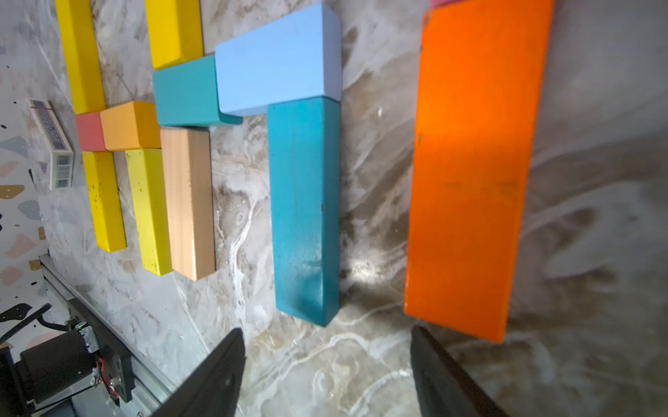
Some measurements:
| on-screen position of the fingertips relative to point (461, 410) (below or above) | above |
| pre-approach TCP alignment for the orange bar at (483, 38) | right: 39 millimetres, up: 97 millimetres |
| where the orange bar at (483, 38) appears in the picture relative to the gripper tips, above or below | above |
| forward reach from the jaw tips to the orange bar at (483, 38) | 10 millimetres |
